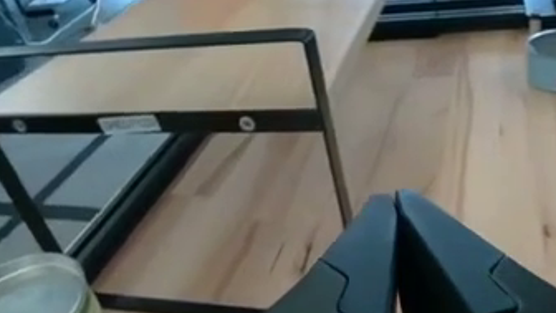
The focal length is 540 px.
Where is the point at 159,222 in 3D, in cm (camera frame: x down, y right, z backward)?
(5.0, -8.9, -42.9)

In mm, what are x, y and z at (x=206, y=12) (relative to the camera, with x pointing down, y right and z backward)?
(-97, -48, -363)

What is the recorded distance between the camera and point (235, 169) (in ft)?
1.53

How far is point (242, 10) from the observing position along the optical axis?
350mm

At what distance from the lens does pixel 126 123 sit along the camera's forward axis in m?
0.26

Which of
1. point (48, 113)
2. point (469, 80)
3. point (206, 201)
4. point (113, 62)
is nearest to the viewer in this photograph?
point (48, 113)

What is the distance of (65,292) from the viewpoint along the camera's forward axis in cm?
24.6

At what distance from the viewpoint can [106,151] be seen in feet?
7.54

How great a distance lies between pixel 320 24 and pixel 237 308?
0.18 metres

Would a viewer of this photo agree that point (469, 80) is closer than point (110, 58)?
No

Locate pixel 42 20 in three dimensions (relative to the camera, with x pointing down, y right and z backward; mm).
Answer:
(-924, -1581, -3765)

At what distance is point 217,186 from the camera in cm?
45.1

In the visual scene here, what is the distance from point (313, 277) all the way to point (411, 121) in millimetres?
412

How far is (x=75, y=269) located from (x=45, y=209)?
1.94 m

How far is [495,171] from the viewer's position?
1.258 ft

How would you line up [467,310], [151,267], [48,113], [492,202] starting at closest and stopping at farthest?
[467,310] → [48,113] → [492,202] → [151,267]

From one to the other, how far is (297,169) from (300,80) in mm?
204

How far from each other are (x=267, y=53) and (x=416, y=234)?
0.684 feet

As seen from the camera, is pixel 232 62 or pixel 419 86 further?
pixel 419 86

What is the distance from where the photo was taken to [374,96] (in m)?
0.51

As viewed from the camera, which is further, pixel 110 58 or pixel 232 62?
pixel 110 58

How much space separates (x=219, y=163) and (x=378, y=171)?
143 mm

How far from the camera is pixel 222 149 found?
0.50 meters
